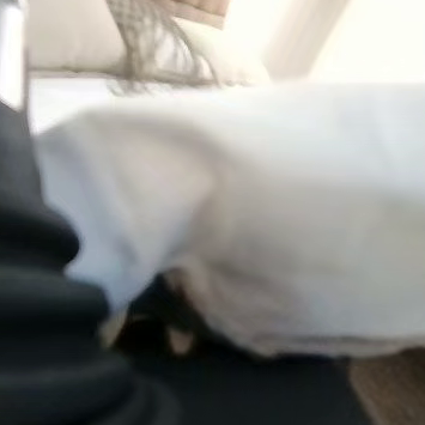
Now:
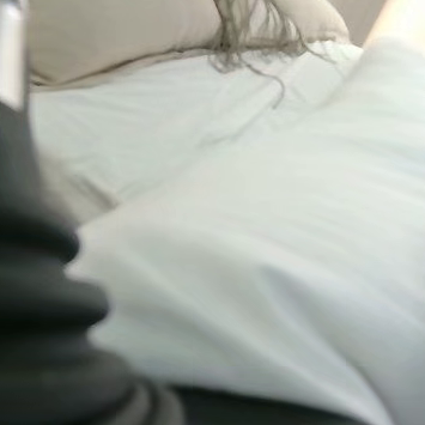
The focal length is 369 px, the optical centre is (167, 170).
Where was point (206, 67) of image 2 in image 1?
[101, 89]
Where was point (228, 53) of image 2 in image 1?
[130, 80]
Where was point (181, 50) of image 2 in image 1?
[76, 71]
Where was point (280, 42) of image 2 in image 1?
[192, 79]
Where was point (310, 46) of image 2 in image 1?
[227, 88]
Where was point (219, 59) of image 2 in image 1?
[120, 84]
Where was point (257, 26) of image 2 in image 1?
[164, 59]
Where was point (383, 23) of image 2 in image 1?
[313, 80]
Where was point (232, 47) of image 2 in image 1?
[136, 75]
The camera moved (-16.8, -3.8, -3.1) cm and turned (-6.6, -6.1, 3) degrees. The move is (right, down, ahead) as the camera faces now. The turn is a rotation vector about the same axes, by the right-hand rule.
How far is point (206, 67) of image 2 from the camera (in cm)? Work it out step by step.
Same point in image 1: (101, 89)
Lens distortion: small
Without the rotation = (101, 89) rotated by (6.6, 6.1, -3) degrees = (134, 47)
Parallax in x = 134 − 206 = -72 px
Pixels from centre = 134 − 167 = -33 px
Depth = (focal length × move right − pixels from centre × move ahead) ÷ parallax = (369 × (-16.8) − (-33) × (-3.1)) ÷ (-72) = (-6199.2 − 102.3) ÷ (-72) = -6301.5 ÷ (-72) = 87.5 cm
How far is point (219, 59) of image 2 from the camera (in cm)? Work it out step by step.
Same point in image 1: (120, 84)
Lens distortion: small
Without the rotation = (120, 84) rotated by (6.6, 6.1, -3) degrees = (153, 40)
Parallax in x = 153 − 219 = -66 px
Pixels from centre = 153 − 167 = -14 px
Depth = (focal length × move right − pixels from centre × move ahead) ÷ parallax = (369 × (-16.8) − (-14) × (-3.1)) ÷ (-66) = (-6199.2 − 43.4) ÷ (-66) = -6242.6 ÷ (-66) = 94.6 cm
